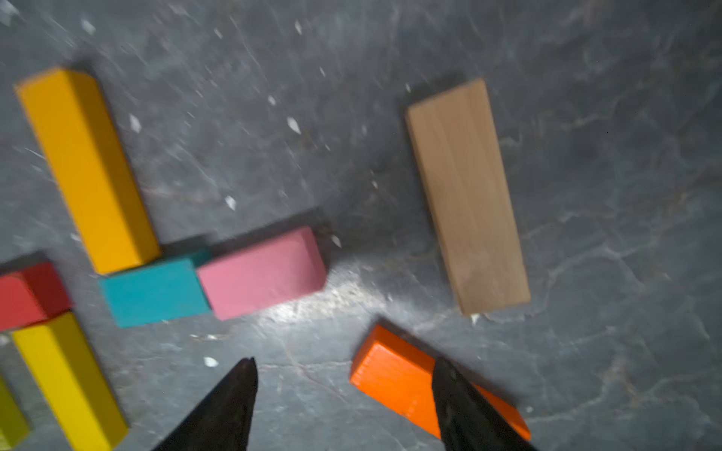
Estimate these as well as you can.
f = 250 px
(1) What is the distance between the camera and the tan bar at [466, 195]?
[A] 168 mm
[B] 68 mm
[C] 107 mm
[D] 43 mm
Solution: [C] 107 mm
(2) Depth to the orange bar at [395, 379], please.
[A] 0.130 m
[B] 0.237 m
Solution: [A] 0.130 m
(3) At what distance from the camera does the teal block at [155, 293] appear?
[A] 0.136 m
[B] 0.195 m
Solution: [A] 0.136 m
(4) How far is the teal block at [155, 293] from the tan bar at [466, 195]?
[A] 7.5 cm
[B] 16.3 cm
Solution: [B] 16.3 cm
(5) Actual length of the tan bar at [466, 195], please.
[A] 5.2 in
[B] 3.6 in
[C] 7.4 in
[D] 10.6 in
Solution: [B] 3.6 in
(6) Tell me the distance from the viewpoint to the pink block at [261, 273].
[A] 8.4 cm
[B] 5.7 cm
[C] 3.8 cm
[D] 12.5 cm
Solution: [D] 12.5 cm
